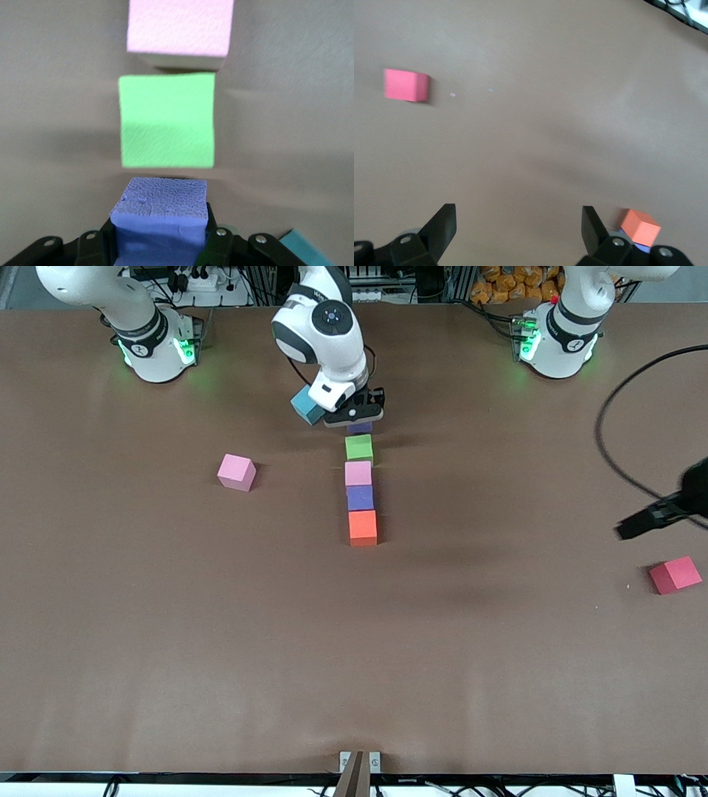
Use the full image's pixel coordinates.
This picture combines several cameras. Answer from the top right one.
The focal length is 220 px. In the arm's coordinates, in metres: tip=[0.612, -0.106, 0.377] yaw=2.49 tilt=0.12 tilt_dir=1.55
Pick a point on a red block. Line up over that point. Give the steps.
Red block: at (406, 84)
Spot straight below the gripper: (517, 132)
Offset right in the image ≈ -0.229 m
Offset up in the image ≈ 0.119 m
Image right, in the arm's axes = (cos(yaw), sin(yaw)) = (cos(2.49), sin(2.49)) = (-0.795, 0.606)
Image up, in the arm's axes = (-sin(yaw), cos(yaw)) = (-0.606, -0.795)
Move = offset right × image right + offset up × image up = -0.229 × (-0.795, 0.606) + 0.119 × (-0.606, -0.795) = (0.110, -0.233) m
Target = tip + move = (0.612, -0.106) + (0.110, -0.233) = (0.722, -0.339) m
Distance to move = √(0.110² + (-0.233)²) = 0.258 m
Lined up before moving (within 0.02 m)? 0.258 ≥ 0.02, so no
